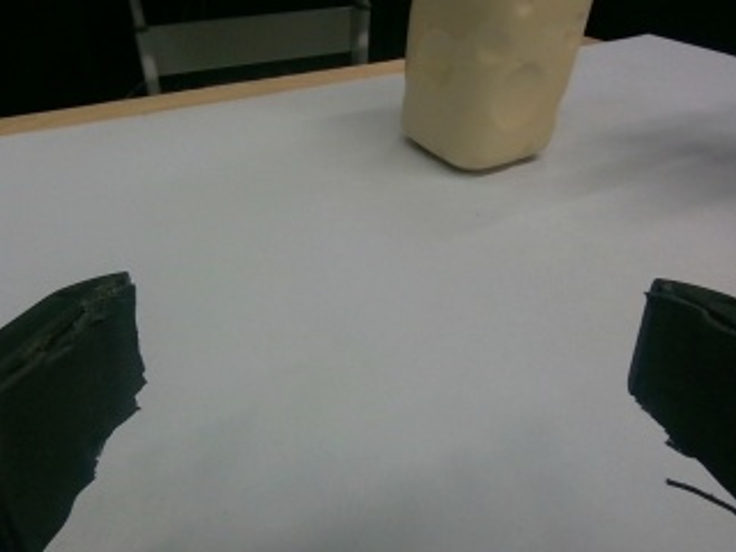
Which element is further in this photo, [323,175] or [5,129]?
[5,129]

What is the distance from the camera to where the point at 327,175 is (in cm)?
31.7

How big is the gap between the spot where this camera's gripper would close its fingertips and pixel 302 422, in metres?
0.082

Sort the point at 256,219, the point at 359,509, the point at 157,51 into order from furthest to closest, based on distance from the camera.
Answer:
the point at 157,51, the point at 256,219, the point at 359,509

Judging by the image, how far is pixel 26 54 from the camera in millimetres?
1368

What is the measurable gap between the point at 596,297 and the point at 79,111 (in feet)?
1.435

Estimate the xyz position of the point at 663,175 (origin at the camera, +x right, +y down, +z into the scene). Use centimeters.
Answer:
(19.4, -6.6, 33.8)

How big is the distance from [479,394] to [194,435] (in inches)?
4.13

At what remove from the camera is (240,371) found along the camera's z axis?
0.192 metres

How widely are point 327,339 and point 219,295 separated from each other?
0.057m

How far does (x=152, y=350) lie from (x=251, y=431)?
0.191 feet

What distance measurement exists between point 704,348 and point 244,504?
0.131 metres

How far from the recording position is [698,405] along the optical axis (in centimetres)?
8.1

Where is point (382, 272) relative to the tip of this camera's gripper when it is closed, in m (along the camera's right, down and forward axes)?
(0.004, -0.009, 0.130)

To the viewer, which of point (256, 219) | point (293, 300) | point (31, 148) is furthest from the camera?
point (31, 148)

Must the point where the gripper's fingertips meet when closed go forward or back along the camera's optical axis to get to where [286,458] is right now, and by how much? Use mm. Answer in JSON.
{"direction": "forward", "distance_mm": 51}

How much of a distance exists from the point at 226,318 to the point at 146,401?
0.162ft

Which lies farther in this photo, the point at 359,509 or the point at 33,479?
the point at 359,509

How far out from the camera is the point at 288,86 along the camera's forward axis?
488 mm

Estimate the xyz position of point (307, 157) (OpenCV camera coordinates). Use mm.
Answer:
(-42, -80, 336)

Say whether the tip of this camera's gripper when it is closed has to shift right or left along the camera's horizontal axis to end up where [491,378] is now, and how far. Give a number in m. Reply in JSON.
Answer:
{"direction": "right", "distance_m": 0.045}

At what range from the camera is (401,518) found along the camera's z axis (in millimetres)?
153

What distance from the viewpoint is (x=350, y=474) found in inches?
6.40

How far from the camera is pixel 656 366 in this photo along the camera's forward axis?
88 mm

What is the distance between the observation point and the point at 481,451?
17.2cm

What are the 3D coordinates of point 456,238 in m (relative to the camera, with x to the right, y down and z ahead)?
(0.047, -0.020, 0.271)

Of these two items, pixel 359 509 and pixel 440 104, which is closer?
pixel 359 509
